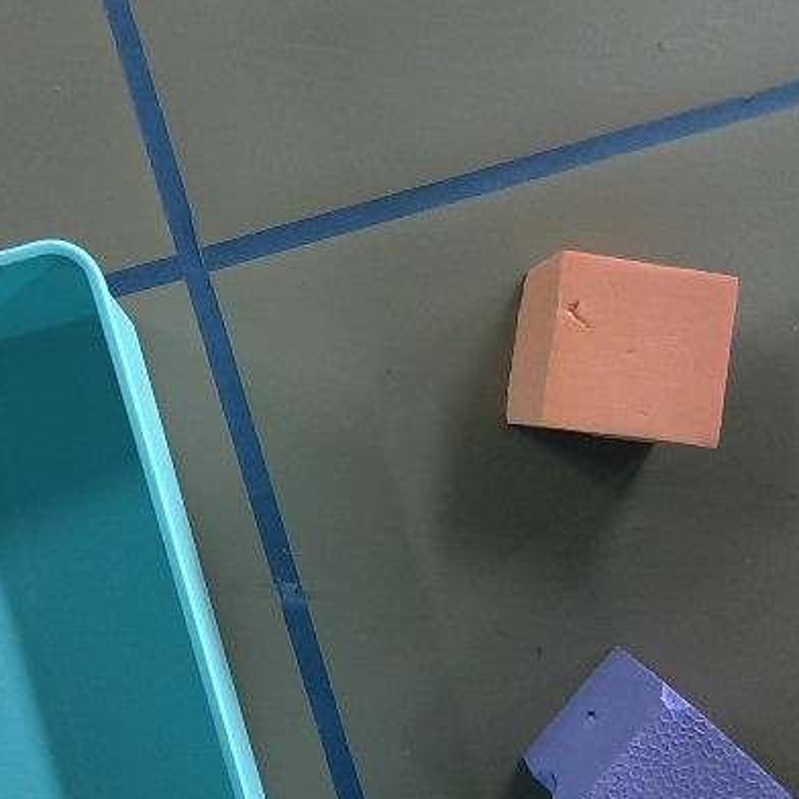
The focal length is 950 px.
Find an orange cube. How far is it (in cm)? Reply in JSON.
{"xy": [624, 341], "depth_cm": 32.5}
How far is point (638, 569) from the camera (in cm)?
38.4
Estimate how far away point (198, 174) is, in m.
0.372
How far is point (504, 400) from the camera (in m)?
0.380
